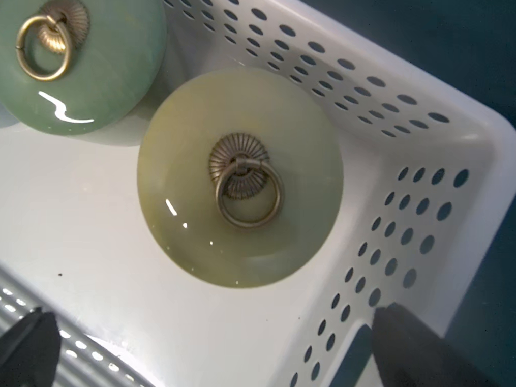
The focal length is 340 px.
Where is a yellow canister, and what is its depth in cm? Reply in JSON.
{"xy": [186, 189], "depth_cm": 12.9}
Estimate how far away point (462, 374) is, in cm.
6.8
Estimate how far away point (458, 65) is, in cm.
21.7
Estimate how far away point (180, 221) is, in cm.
12.8
